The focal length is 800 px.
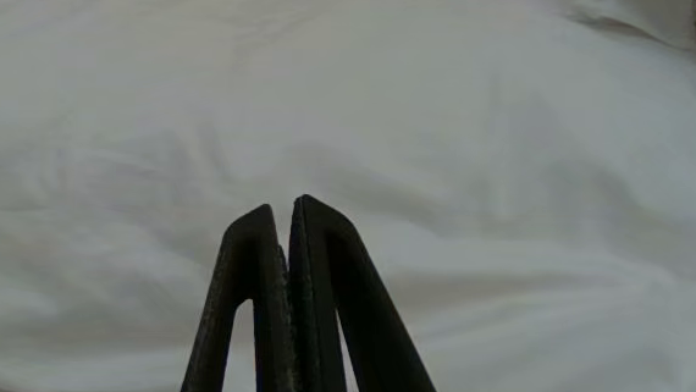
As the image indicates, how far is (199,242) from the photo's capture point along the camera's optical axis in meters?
0.47

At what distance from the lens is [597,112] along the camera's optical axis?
1.637ft

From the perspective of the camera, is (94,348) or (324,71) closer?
(94,348)

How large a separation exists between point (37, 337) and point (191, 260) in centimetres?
11.0

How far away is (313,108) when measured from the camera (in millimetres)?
491

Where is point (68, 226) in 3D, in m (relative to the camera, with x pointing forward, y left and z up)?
(0.464, 0.170, -0.018)

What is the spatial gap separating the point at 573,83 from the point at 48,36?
33.9 cm

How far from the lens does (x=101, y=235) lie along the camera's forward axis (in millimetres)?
465

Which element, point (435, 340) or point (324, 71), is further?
point (324, 71)

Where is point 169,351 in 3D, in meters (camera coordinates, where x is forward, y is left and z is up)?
(0.468, 0.109, -0.094)

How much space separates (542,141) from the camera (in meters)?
0.49

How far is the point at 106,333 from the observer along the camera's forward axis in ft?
1.53

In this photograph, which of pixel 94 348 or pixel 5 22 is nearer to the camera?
pixel 94 348

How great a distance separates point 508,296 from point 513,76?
0.14m

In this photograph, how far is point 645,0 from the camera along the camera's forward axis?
547mm

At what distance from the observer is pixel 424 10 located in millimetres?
562

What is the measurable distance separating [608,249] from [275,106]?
209mm

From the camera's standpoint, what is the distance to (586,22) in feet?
1.85

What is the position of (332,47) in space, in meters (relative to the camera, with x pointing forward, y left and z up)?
(0.528, 0.012, 0.096)

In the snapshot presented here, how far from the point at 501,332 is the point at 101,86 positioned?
0.28 m

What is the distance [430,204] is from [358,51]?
11.5cm
